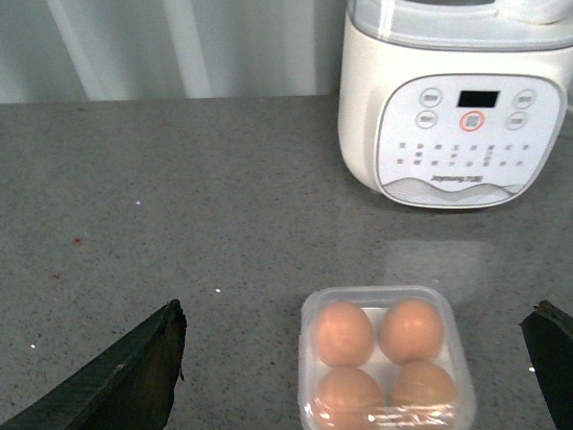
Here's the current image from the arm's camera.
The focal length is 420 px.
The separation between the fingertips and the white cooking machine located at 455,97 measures 0.277 m.
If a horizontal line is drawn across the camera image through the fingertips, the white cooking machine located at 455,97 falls above it.
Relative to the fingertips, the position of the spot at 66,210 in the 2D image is higher.
